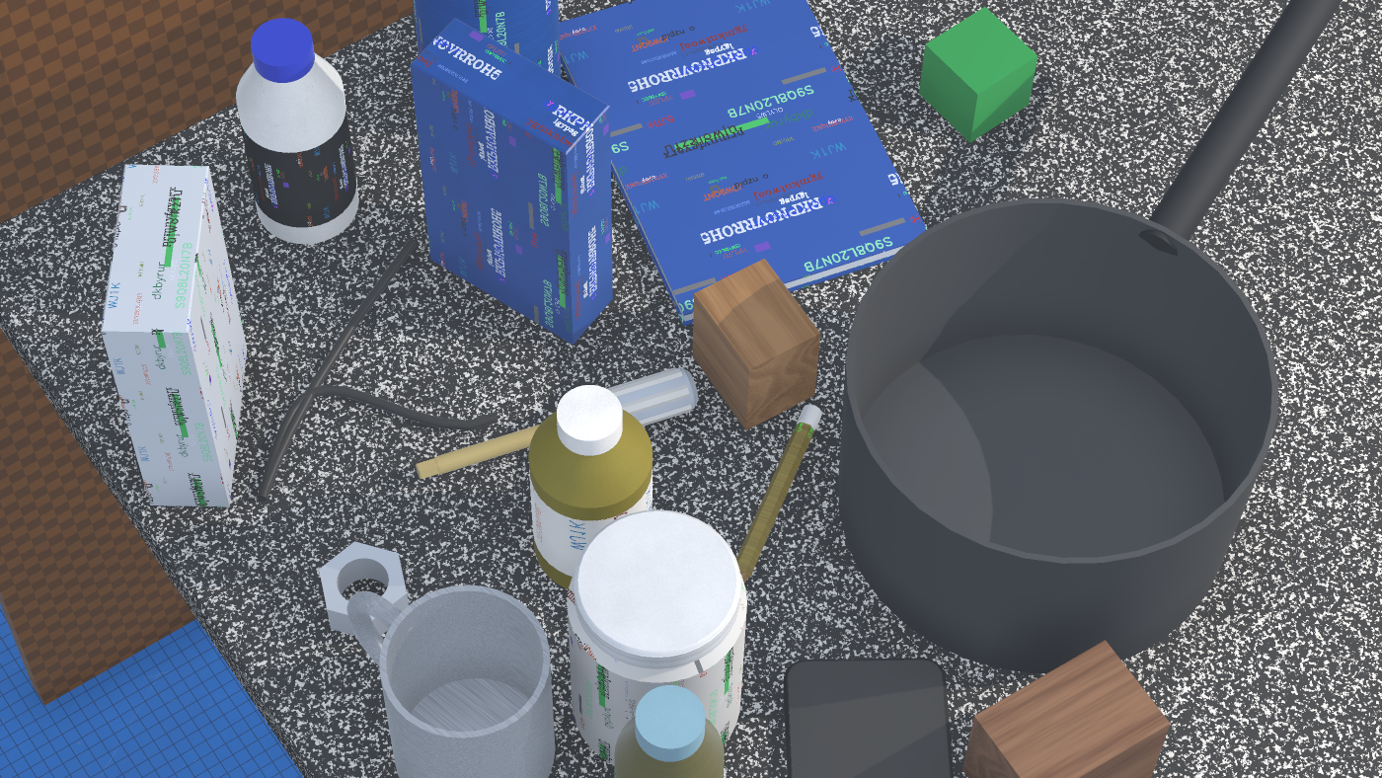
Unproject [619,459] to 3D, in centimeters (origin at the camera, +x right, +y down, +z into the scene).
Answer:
(-3.3, 3.2, 134.6)

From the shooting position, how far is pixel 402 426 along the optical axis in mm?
1471

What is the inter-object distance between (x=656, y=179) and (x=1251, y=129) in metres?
0.31

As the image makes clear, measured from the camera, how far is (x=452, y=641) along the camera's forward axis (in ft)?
4.45

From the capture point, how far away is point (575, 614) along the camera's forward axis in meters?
1.30

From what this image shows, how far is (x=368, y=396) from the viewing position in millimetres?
1473

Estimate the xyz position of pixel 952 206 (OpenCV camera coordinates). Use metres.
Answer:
(0.138, -0.096, 1.547)

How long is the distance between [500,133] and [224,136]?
0.796ft

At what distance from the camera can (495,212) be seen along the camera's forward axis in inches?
56.81

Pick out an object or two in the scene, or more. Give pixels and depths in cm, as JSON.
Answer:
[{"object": "pot", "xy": [1063, 409], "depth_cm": 147.7}, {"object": "cube", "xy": [977, 74], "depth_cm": 154.1}]

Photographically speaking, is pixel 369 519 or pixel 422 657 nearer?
pixel 422 657

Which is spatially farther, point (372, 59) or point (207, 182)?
point (372, 59)

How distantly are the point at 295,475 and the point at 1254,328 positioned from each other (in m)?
0.47

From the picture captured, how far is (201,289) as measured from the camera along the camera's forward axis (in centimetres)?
134.7

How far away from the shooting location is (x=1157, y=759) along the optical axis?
4.455 ft

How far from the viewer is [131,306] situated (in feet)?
4.32

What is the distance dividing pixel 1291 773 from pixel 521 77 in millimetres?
487

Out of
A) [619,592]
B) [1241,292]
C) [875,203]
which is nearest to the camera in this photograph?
[619,592]
